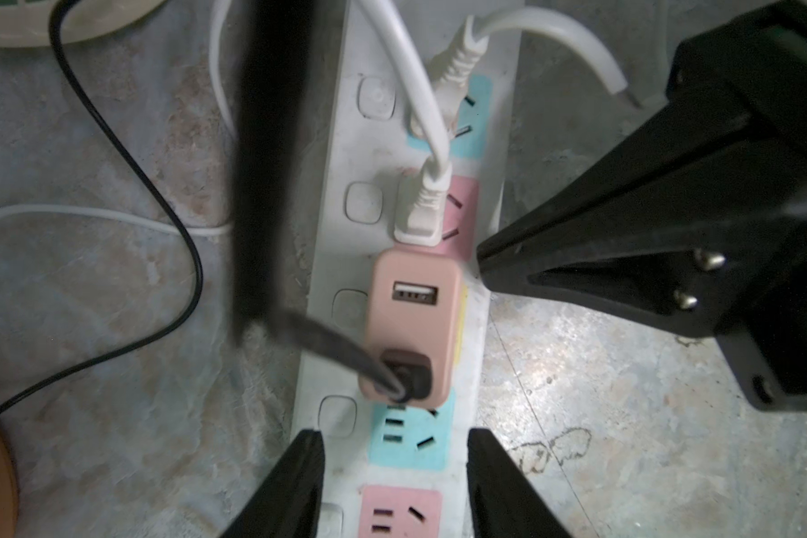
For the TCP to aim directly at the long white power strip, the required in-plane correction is 0.4 centimeters to the left and 4.0 centimeters down.
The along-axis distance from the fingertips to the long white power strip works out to 1.5 centimeters.
